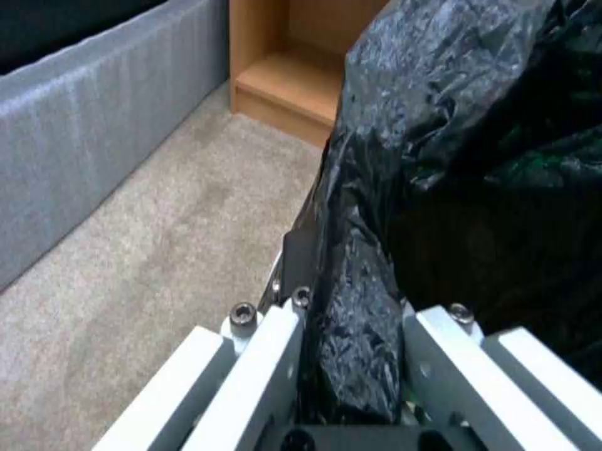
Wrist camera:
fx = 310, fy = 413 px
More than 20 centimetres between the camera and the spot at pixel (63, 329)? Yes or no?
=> Yes
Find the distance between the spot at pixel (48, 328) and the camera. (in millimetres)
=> It's about 394 millimetres away.
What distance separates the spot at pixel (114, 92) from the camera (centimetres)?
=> Maybe 48.4 centimetres.
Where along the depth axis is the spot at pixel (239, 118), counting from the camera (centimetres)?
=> About 72.6 centimetres.
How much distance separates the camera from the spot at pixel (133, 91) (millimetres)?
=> The depth is 522 millimetres.
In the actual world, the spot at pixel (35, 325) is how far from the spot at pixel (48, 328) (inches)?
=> About 0.7 inches.
